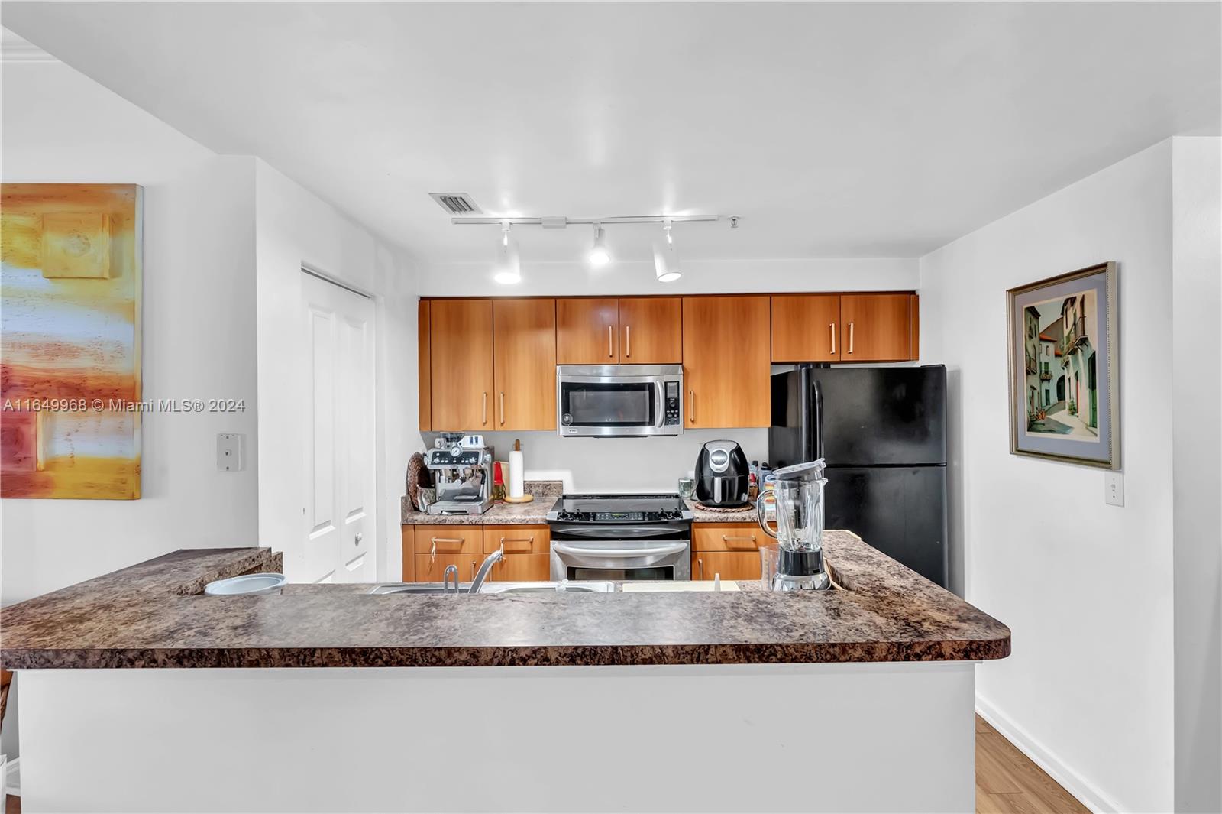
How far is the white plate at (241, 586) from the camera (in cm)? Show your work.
Edge pixels: (204, 590), (286, 580)
True size ≈ 20.4 cm
Size in pixels = √((286 - 204)² + (590 - 580)²) = 83 px
Focal length ≈ 620 px
Depth = focal length · true size / size in pixels = 620 · 20.4 / 83 = 152.4 cm
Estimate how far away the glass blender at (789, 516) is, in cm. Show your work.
Edge pixels: (790, 465), (794, 591)
True size ≈ 29.5 cm
Size in pixels = √((794 - 790)² + (591 - 465)²) = 126 px
Depth = focal length · true size / size in pixels = 620 · 29.5 / 126 = 145.2 cm
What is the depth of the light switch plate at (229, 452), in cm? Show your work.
Edge pixels: (230, 433), (230, 472)
True size ≈ 12.2 cm
Size in pixels = 472 - 433 = 39 px
Depth = focal length · true size / size in pixels = 620 · 12.2 / 39 = 193.9 cm
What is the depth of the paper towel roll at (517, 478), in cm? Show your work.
Edge pixels: (515, 450), (517, 499)
True size ≈ 29.5 cm
Size in pixels = √((517 - 515)² + (499 - 450)²) = 49 px
Depth = focal length · true size / size in pixels = 620 · 29.5 / 49 = 373.3 cm
